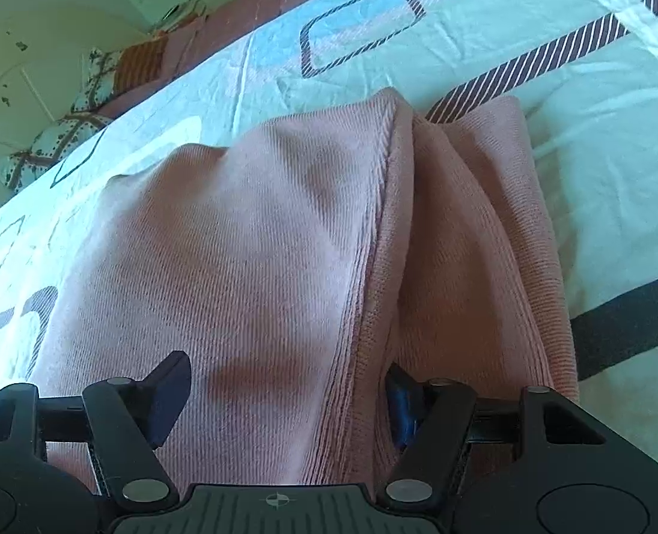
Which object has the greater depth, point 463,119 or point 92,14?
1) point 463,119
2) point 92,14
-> 2
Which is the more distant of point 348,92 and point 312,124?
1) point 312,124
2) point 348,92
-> 2
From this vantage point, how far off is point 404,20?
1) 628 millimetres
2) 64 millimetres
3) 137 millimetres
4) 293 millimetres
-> 4
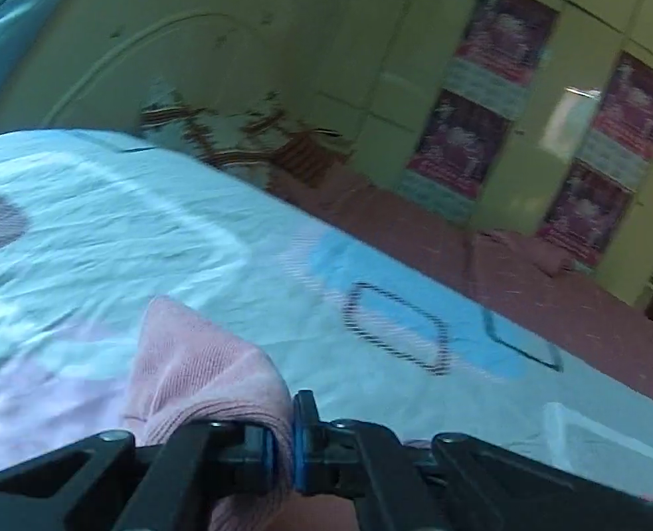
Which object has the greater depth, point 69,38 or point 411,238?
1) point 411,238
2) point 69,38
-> 1
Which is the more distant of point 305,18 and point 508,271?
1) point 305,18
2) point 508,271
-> 1
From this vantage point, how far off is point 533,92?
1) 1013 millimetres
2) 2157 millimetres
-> 2
